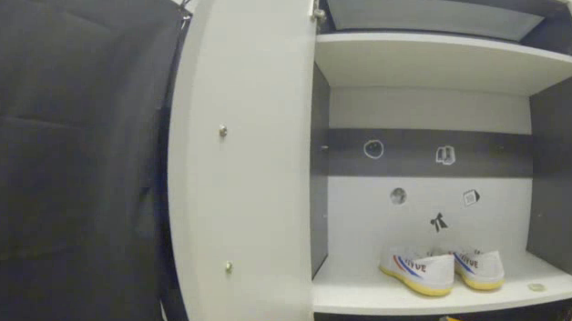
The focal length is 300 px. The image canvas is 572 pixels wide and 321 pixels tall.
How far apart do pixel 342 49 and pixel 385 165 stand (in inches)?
12.97

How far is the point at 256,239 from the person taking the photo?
249 mm

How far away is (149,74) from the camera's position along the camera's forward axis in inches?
41.17

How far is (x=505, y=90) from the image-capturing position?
524 millimetres

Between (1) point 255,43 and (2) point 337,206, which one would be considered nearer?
(1) point 255,43

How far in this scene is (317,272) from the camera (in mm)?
569

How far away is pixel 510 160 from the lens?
1.821 feet

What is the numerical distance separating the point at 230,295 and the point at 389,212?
525 mm

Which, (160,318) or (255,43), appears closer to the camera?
(255,43)

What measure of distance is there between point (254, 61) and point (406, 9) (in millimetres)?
495

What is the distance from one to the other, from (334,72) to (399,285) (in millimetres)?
500

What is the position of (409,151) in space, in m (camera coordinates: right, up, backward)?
(0.285, 0.027, -0.633)

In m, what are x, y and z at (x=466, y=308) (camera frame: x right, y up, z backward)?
(0.274, -0.271, -0.339)

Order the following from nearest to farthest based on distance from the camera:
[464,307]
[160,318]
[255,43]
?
1. [255,43]
2. [464,307]
3. [160,318]

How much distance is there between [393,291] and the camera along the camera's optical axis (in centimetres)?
43.8

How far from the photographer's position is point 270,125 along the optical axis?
0.289 m

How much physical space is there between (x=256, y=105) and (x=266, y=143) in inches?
1.76

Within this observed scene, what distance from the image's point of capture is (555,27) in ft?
1.163

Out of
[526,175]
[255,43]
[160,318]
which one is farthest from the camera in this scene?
[160,318]

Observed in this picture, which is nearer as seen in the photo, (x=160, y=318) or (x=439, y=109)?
(x=439, y=109)

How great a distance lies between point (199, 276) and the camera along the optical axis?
0.162m

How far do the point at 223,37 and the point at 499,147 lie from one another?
2.219 feet

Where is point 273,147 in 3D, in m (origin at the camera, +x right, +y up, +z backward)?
(-0.013, 0.015, -0.299)
